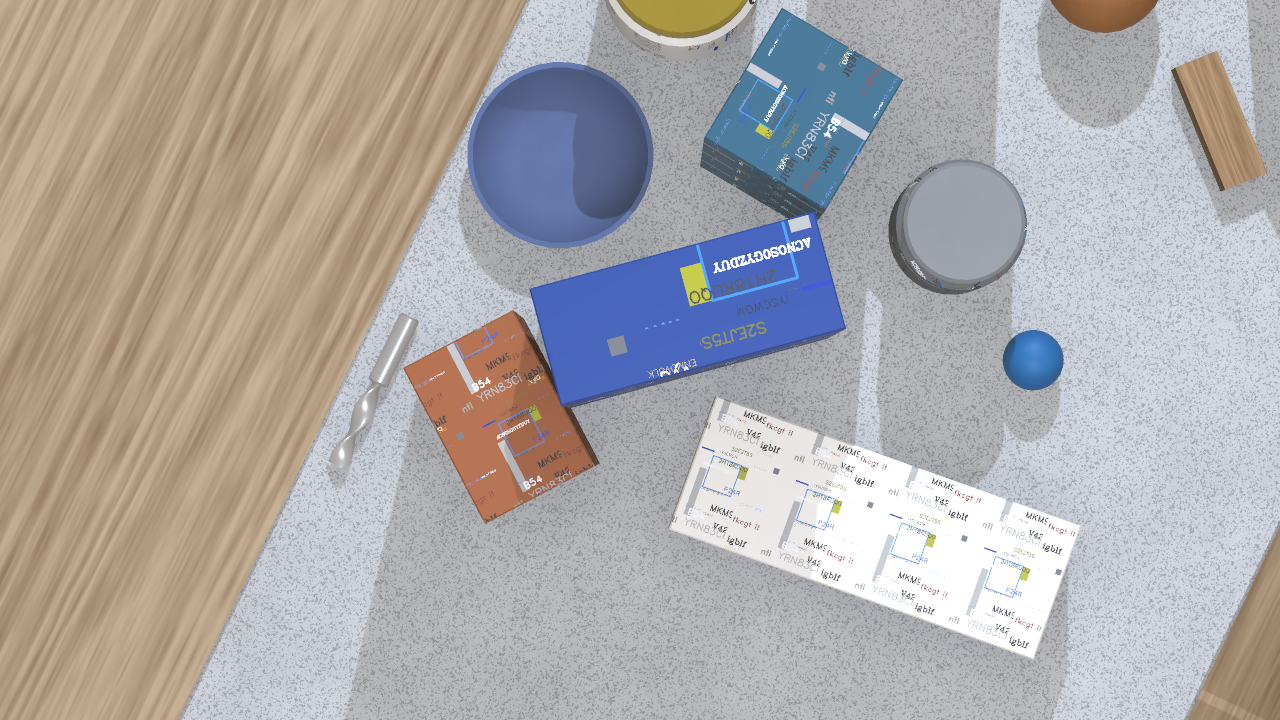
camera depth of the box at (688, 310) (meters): 1.94
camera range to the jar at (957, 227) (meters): 2.07
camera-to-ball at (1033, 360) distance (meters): 2.13
